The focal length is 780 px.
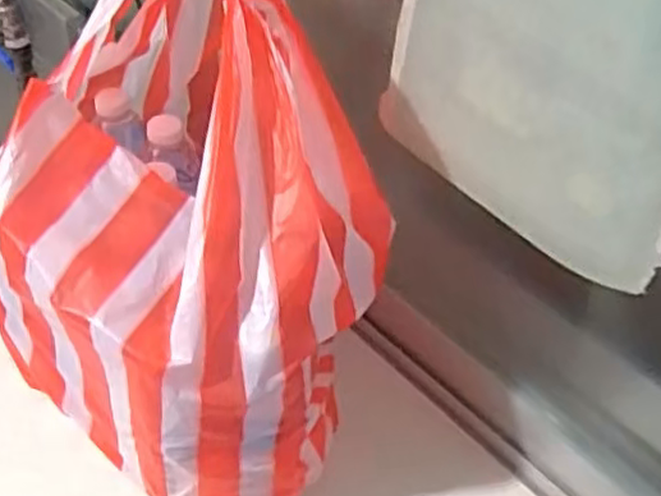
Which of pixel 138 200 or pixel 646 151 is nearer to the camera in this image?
pixel 646 151

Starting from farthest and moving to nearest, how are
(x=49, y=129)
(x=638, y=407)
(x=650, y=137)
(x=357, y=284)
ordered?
1. (x=638, y=407)
2. (x=357, y=284)
3. (x=49, y=129)
4. (x=650, y=137)

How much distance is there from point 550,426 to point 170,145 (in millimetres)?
403

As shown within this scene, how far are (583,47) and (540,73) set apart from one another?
0.04 meters

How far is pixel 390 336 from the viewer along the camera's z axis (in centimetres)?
72.5

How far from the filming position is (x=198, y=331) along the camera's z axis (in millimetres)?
503

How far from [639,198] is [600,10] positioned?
0.374 feet

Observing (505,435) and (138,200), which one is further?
(505,435)

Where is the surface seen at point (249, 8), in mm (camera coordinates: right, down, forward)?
(-58, -167, 548)

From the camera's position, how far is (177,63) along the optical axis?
692mm

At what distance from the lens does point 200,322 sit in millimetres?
504

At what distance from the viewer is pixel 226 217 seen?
54.2cm

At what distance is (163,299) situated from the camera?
535 mm

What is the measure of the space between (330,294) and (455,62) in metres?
0.19

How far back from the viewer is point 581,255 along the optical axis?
56.6cm

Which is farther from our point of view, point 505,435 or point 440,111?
point 505,435

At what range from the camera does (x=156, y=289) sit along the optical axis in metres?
0.54

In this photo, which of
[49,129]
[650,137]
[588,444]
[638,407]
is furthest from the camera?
[638,407]

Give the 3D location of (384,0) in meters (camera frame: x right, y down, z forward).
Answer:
(0.056, -0.276, 0.901)

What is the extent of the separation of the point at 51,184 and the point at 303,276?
195 mm

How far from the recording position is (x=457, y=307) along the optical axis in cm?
90.4

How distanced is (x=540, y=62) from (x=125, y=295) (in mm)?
313

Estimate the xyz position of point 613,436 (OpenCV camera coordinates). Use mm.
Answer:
(235, 161, 694)
